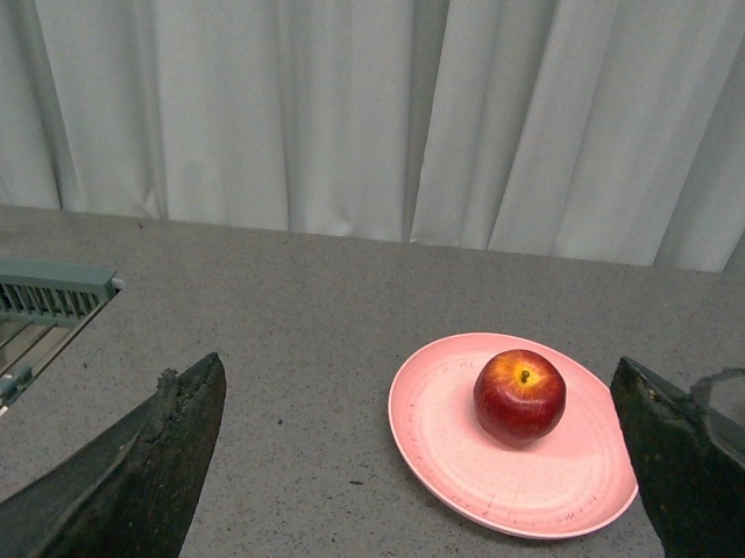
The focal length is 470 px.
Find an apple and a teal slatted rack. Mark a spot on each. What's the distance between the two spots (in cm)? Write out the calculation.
Apple: at (520, 396), depth ≈ 38.8 cm
Teal slatted rack: at (47, 302), depth ≈ 65.0 cm
Offset in the image plane ≈ 58.7 cm
Depth offset = 65.0 - 38.8 = 26.2 cm
Straight-line distance = √(offset in the image plane² + depth offset²) = √(58.7² + 26.2²) = 64.3 cm
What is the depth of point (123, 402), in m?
0.449
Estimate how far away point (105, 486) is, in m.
0.063
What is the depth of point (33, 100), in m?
0.701
